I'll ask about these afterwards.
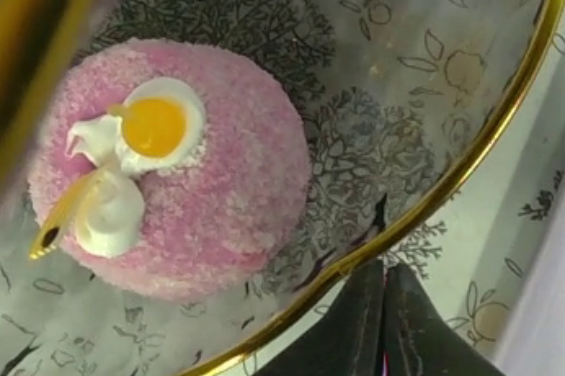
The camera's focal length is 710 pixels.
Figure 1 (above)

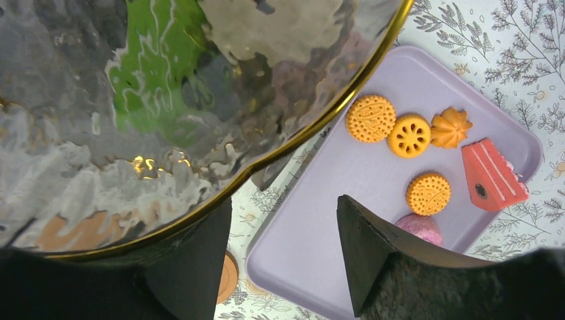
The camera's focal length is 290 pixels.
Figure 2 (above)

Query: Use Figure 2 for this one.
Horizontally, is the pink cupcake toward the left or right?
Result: right
